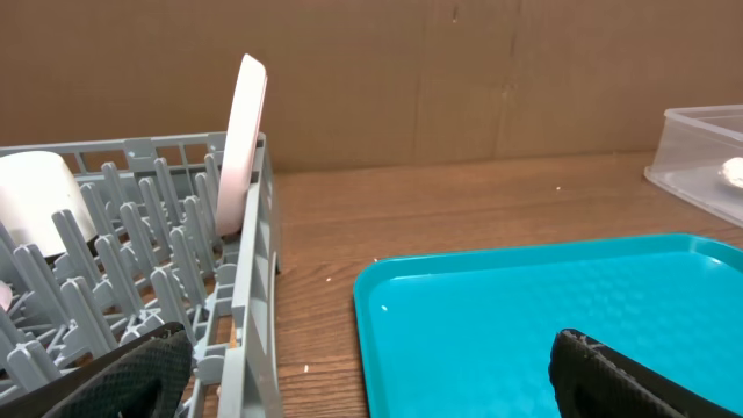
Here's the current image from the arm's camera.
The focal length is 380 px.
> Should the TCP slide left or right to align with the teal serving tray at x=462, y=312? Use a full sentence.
The teal serving tray at x=462, y=312 lies to the gripper's right.
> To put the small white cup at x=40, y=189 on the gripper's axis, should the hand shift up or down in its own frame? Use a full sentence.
In the end effector's frame, the vertical direction toward the small white cup at x=40, y=189 is down.
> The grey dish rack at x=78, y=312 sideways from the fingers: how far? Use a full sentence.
To be in line with the grey dish rack at x=78, y=312, the fingertips should slide 18.7cm left.
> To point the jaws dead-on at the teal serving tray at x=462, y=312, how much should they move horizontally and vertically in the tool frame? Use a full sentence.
In the end effector's frame, pointing the fingers straight at the teal serving tray at x=462, y=312 calls for a shift of 8.1cm right and 15.9cm down.
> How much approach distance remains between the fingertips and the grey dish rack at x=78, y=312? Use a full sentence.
The grey dish rack at x=78, y=312 lies ahead of the gripper tips, along the gripper axis, by 11.4cm.
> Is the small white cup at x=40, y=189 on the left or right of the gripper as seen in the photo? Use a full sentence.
In this image, the small white cup at x=40, y=189 sits on the gripper's left.
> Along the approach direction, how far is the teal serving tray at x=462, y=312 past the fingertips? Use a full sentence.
Along the gripper's pointing direction, the teal serving tray at x=462, y=312 lies ahead of the fingertips by 19.2cm.
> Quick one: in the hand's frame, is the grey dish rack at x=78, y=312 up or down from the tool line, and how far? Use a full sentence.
The TCP, moving up or down in the gripper's frame to center on the grey dish rack at x=78, y=312, needs to go 9.2cm down.
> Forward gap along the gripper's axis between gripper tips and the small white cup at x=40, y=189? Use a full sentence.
Depth-wise, along the approach, the small white cup at x=40, y=189 lies in front of the fingers by 23.9cm.
